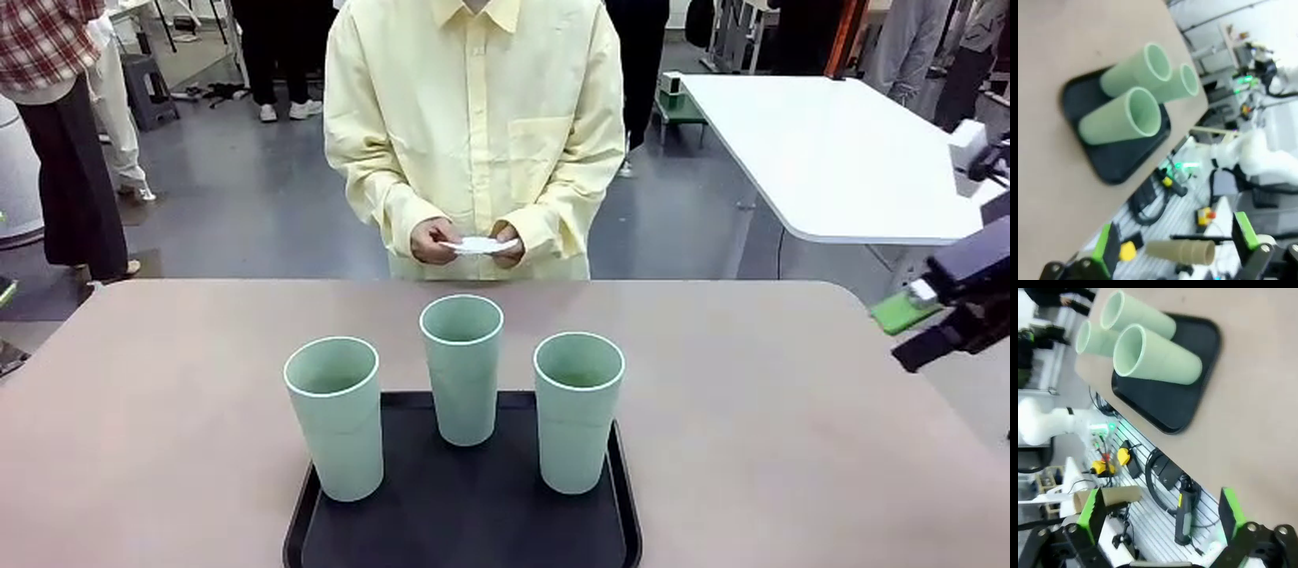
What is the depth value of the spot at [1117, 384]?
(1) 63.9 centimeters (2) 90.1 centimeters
(1)
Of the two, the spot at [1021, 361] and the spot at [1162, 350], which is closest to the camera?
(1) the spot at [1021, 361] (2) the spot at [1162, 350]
(2)
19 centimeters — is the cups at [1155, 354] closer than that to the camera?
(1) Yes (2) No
(2)
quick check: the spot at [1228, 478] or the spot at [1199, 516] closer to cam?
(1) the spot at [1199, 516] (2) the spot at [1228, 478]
(2)
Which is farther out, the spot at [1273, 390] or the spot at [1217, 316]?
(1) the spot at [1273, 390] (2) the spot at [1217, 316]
(2)
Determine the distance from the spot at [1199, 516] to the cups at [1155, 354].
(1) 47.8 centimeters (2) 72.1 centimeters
(1)
